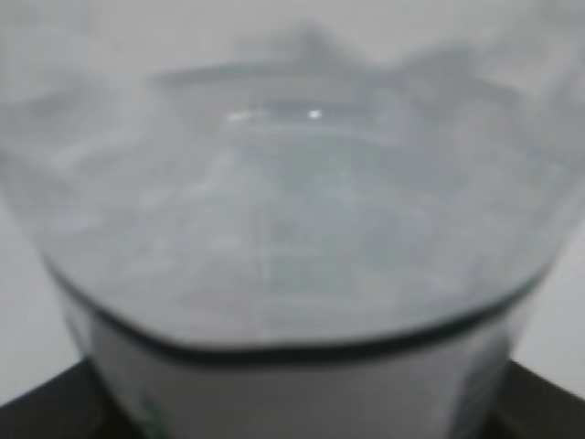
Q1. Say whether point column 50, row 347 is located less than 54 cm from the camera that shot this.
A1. yes

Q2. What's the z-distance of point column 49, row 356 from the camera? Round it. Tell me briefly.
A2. Looks like 26 cm.

